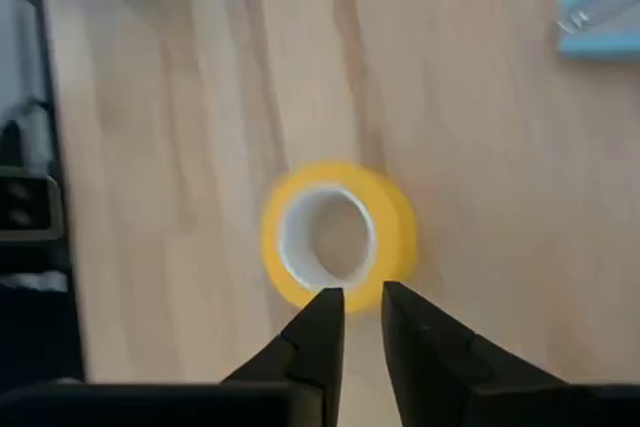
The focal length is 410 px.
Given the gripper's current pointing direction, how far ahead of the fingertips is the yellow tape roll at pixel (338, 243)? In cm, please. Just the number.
7.3
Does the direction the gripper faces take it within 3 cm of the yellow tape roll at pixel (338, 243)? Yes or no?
yes
